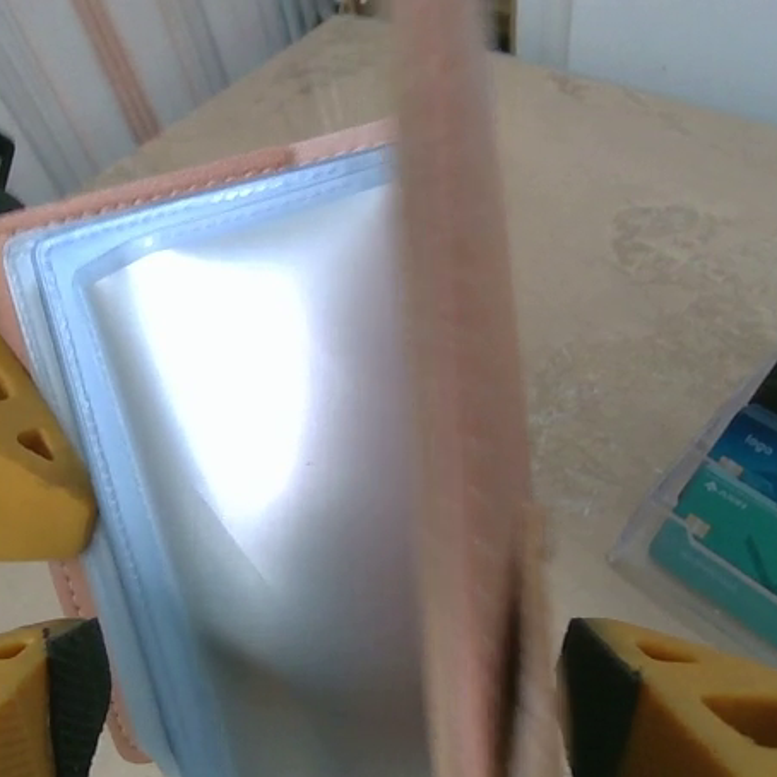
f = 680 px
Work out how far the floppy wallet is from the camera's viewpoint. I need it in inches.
3.8 inches
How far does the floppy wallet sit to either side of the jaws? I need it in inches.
left 0.4 inches
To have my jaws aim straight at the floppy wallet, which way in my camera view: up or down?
up
